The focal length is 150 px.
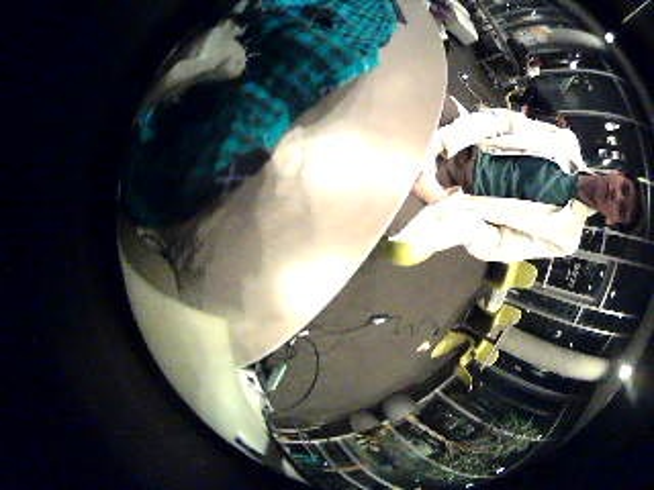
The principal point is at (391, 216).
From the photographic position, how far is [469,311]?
7.019 feet

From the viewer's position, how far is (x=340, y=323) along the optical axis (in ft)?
3.010

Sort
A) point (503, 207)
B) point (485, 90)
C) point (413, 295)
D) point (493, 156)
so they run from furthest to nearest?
point (485, 90)
point (413, 295)
point (493, 156)
point (503, 207)

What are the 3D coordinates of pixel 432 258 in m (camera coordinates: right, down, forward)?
(0.367, 0.394, 1.369)

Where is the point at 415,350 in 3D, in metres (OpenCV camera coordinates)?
(0.286, 1.652, 1.486)

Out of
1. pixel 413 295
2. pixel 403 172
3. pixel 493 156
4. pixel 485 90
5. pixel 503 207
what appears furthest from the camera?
pixel 485 90

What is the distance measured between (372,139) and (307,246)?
0.335 ft

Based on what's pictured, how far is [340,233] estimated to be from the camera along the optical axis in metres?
0.119

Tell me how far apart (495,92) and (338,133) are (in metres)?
3.502

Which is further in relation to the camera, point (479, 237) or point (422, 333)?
point (422, 333)

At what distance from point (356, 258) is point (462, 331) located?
2769 millimetres

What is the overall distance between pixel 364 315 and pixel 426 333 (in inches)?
40.57

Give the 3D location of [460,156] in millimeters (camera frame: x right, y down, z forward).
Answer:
(228, -199, 467)

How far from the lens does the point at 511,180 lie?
0.394 metres

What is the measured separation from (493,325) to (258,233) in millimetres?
3315

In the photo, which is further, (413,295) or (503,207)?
(413,295)

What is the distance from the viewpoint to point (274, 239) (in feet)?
0.298

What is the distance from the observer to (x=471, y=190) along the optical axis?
44.8 centimetres

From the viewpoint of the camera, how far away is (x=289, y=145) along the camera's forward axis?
8.9 cm

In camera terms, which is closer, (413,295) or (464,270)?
(413,295)

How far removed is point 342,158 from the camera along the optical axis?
11.2 centimetres

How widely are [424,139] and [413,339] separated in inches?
76.91

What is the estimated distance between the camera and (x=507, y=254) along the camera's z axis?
0.411 meters
